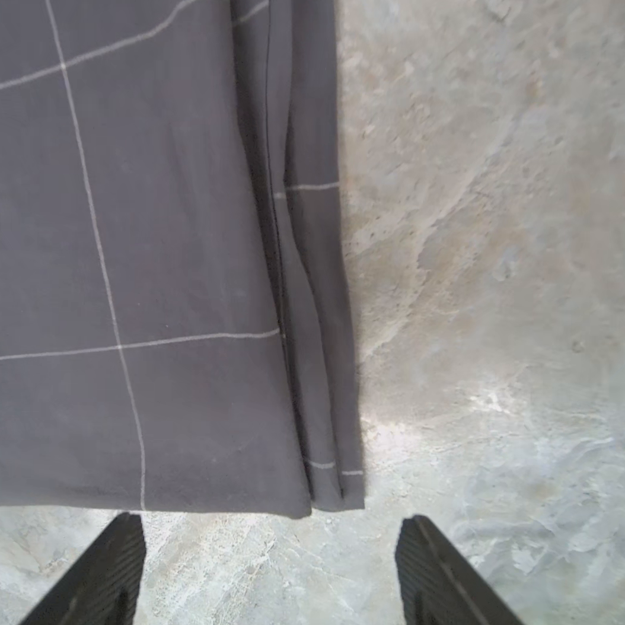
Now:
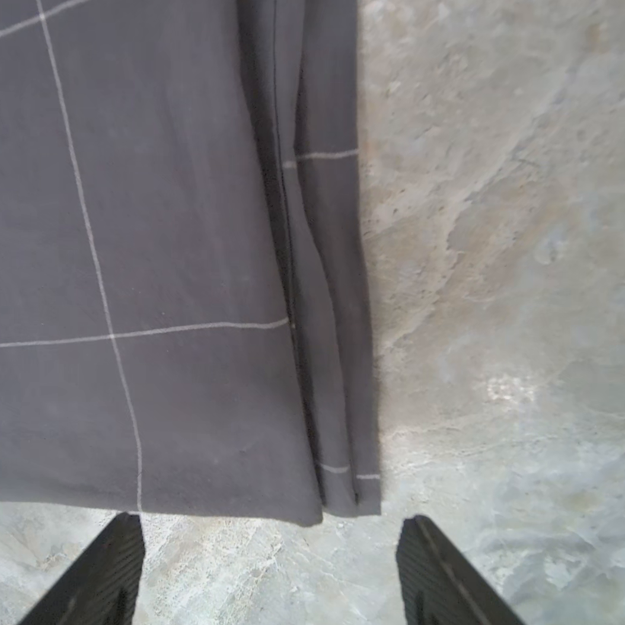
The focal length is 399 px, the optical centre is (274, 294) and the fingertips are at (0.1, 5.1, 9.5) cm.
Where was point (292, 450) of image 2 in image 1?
[284, 449]
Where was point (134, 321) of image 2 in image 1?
[140, 332]
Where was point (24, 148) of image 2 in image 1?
[42, 178]
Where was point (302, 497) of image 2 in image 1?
[293, 492]
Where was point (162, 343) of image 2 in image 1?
[165, 352]
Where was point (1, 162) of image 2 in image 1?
[21, 190]
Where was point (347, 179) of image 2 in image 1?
[330, 207]
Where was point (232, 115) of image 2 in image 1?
[230, 153]
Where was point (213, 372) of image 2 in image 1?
[211, 378]
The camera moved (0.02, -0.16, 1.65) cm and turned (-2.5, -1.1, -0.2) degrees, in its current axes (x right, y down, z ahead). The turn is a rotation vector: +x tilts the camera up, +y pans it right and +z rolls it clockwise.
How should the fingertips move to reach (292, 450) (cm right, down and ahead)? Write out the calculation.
Same point in image 1: (284, 449)
Lens distortion: small
With the camera's turn undone = (284, 449) rotated by (2.5, 1.1, 0.2) degrees = (291, 429)
Disparity in y = 429 − 450 = -21 px
Pixels from centre = 429 − 294 = 135 px
Depth = (focal length × move down − pixels from centre × move ahead) / disparity = (399 × (-0.16) − 135 × 1.65) / (-21) = (-63.84 − 222.75) / (-21) = -286.59 / (-21) = 13.6 cm
Right of the camera ≈ 0.6 cm
Down from the camera ≈ 5.0 cm
From the fingertips = (right, down, depth) − fingertips = (0.6, 5.0, 13.6) − (0.1, 5.1, 9.5) = (0.5, -0.1, 4.1) cm
Would the fingertips close on that exact spot? no
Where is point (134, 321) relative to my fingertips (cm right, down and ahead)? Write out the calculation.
Same point in image 1: (140, 332)
Lens distortion: small
With the camera's turn undone = (140, 332) rotated by (2.5, 1.1, 0.2) degrees = (149, 314)
Disparity in x = 149 − 134 = 15 px
Pixels from centre = 149 − 274 = -125 px
Depth = (focal length × move right − pixels from centre × move ahead) / disparity = (399 × 0.02 − (-125) × 1.65) / 15 = (7.98 − (-206.25)) / 15 = 214.23 / 15 = 14.3 cm
Right of the camera = (x − centre x) × depth / focal length = (134 − 274) × 14.3 / 399 = -5.0 cm
Down from the camera = (y − centre y) × depth / focal length = (321 − 294) × 14.3 / 399 = 1.0 cm
From the fingertips = (right, down, depth) − fingertips = (-5.0, 1.0, 14.3) − (0.1, 5.1, 9.5) = (-5.1, -4.1, 4.8) cm
Would the fingertips close on that exact spot? no
